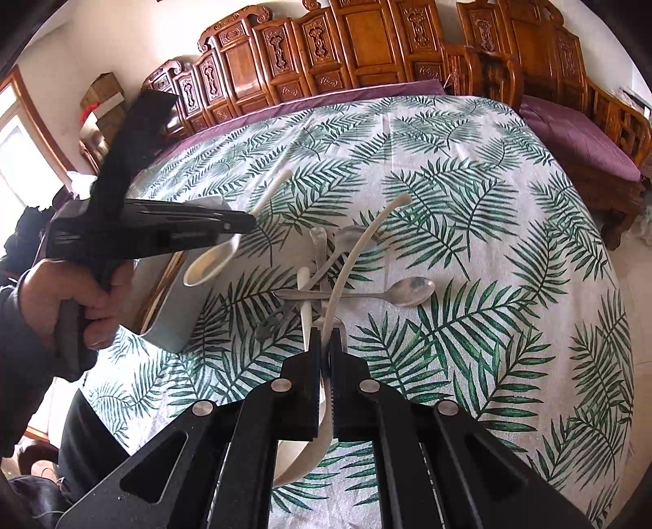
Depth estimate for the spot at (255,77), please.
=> The spot at (255,77) has a depth from the camera of 101.9 centimeters.
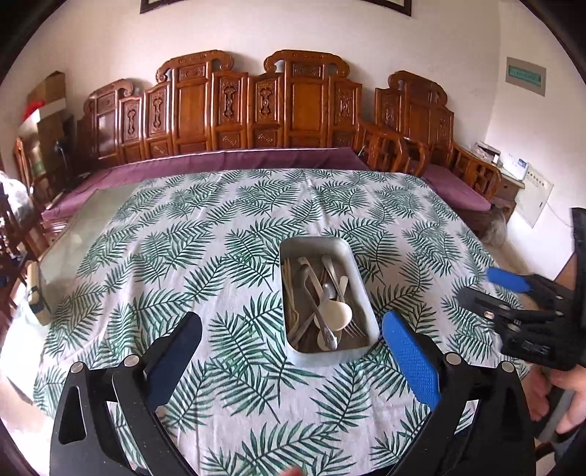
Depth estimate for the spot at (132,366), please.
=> The spot at (132,366) has a depth from the camera of 6.4 centimeters.
